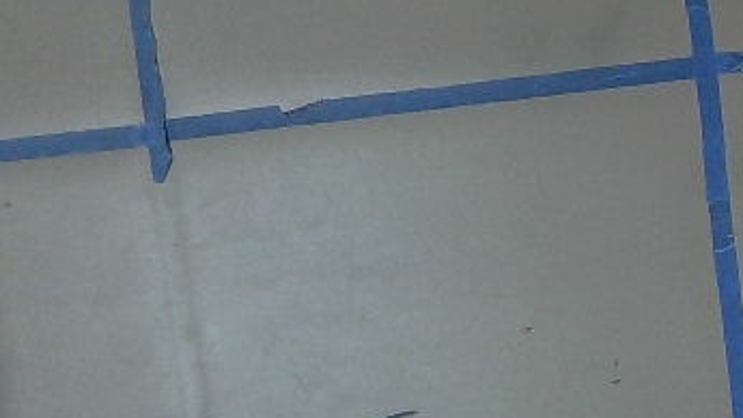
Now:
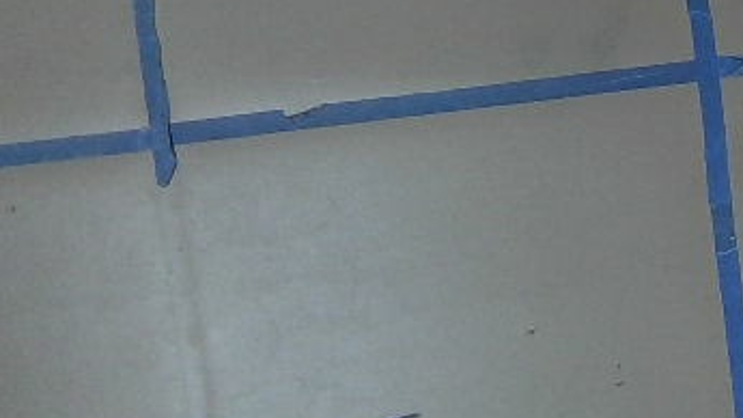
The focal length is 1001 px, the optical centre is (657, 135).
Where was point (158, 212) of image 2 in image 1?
[154, 208]
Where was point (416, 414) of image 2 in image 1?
[413, 412]
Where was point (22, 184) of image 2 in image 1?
[17, 180]
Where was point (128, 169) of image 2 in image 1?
[123, 164]
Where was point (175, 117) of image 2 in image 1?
[171, 113]
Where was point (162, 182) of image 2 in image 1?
[158, 177]
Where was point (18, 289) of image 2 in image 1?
[13, 286]
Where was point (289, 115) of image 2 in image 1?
[286, 111]
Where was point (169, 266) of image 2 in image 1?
[164, 262]
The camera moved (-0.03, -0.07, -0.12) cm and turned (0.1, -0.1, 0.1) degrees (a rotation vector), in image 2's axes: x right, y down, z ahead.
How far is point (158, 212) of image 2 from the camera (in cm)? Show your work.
In image 1: (154, 208)
Lens distortion: small
With the camera's turn undone = (154, 208) rotated by (-0.1, 0.1, -0.1) degrees = (156, 211)
Disparity in x = 156 - 158 = -2 px, too small to triangulate
Depth ≈ 44.3 cm
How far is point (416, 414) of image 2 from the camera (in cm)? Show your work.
In image 1: (413, 412)
Lens distortion: small
With the camera's turn undone = (413, 412) rotated by (-0.1, 0.1, -0.1) degrees = (415, 414)
Disparity in x = 415 - 416 = -1 px, too small to triangulate
Depth ≈ 45.5 cm
